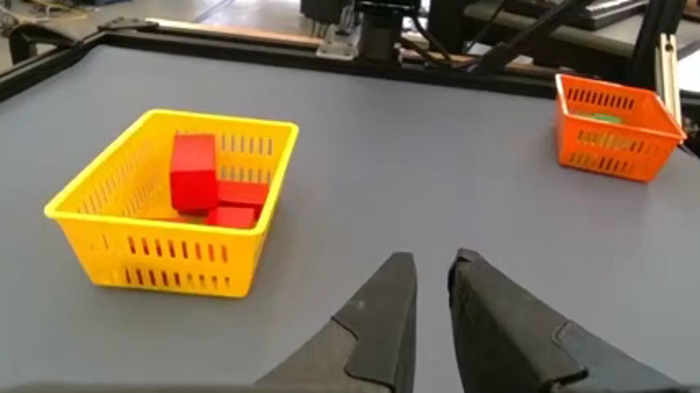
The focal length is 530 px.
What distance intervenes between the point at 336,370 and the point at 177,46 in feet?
2.46

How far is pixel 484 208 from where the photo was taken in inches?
17.45

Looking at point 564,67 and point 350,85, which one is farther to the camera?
point 564,67

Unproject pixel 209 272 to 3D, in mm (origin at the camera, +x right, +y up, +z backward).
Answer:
(-81, -44, -311)

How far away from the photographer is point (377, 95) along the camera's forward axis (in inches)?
26.42

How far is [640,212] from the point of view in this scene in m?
0.46

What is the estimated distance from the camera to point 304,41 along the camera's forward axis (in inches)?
30.86

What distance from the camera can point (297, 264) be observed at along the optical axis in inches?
14.26

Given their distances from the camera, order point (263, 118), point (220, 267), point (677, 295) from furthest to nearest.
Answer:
point (263, 118) > point (677, 295) > point (220, 267)

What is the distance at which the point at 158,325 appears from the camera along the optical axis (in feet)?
1.00

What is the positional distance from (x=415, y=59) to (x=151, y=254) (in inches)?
22.17

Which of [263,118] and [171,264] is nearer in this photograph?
[171,264]

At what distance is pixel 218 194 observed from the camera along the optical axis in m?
0.38

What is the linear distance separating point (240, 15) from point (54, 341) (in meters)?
3.94

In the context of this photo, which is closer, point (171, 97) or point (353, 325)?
point (353, 325)

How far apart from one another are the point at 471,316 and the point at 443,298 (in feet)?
0.87

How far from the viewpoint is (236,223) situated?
0.37m

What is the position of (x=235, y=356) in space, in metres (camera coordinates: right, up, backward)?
(-0.062, -0.086, -0.291)

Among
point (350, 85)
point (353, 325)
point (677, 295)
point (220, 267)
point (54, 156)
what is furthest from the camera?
point (350, 85)

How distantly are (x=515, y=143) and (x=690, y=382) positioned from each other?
328 mm

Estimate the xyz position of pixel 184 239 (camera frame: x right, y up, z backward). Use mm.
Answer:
(-89, -23, -294)

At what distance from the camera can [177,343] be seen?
0.973 ft

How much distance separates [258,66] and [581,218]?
1.542ft
